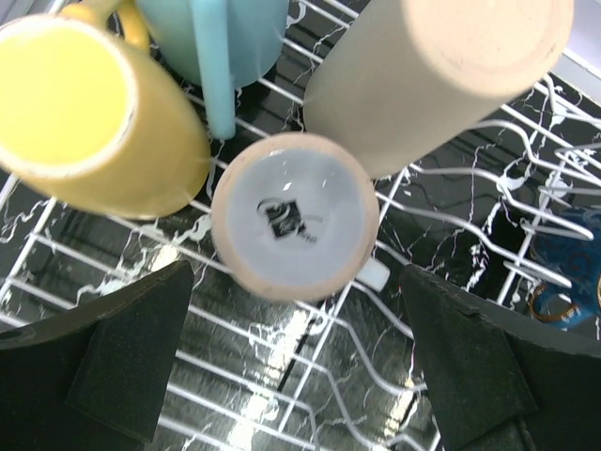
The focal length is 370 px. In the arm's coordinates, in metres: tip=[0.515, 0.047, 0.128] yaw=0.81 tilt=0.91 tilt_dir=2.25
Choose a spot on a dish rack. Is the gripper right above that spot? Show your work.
Dish rack: at (269, 408)
Where the gripper would land: (297, 276)
Offset right in the image ≈ 0.000 m
Offset up in the image ≈ -0.105 m
Image right, in the arm's axes = (cos(yaw), sin(yaw)) = (cos(0.81), sin(0.81)) = (0.689, 0.724)
Image up, in the arm's axes = (-sin(yaw), cos(yaw)) = (-0.724, 0.689)
Move = offset right × image right + offset up × image up = 0.000 × (0.689, 0.724) + (-0.105) × (-0.724, 0.689) = (0.076, -0.072) m
New position = tip + move = (0.515, 0.047) + (0.076, -0.072) = (0.591, -0.025) m
Distance to move = √(0.076² + (-0.072)²) = 0.105 m
Lined up (within 0.02 m)? 0.105 ≥ 0.02, so no
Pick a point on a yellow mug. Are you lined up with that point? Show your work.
Yellow mug: at (100, 132)
Where the gripper would land: (297, 276)
Offset right in the image ≈ -0.071 m
Offset up in the image ≈ 0.050 m
Image right, in the arm's axes = (cos(yaw), sin(yaw)) = (cos(0.81), sin(0.81)) = (0.689, 0.724)
Image up, in the arm's axes = (-sin(yaw), cos(yaw)) = (-0.724, 0.689)
Move = offset right × image right + offset up × image up = -0.071 × (0.689, 0.724) + 0.050 × (-0.724, 0.689) = (-0.085, -0.017) m
New position = tip + move = (0.515, 0.047) + (-0.085, -0.017) = (0.430, 0.030) m
Distance to move = √((-0.085)² + (-0.017)²) = 0.087 m
Lined up (within 0.02 m)? 0.087 ≥ 0.02, so no
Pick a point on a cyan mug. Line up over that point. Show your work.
Cyan mug: at (222, 44)
Where the gripper would land: (297, 276)
Offset right in the image ≈ -0.032 m
Offset up in the image ≈ 0.096 m
Image right, in the arm's axes = (cos(yaw), sin(yaw)) = (cos(0.81), sin(0.81)) = (0.689, 0.724)
Image up, in the arm's axes = (-sin(yaw), cos(yaw)) = (-0.724, 0.689)
Move = offset right × image right + offset up × image up = -0.032 × (0.689, 0.724) + 0.096 × (-0.724, 0.689) = (-0.092, 0.043) m
New position = tip + move = (0.515, 0.047) + (-0.092, 0.043) = (0.423, 0.090) m
Distance to move = √((-0.092)² + 0.043²) = 0.102 m
Lined up to begin with (within 0.02 m)? 0.102 ≥ 0.02, so no
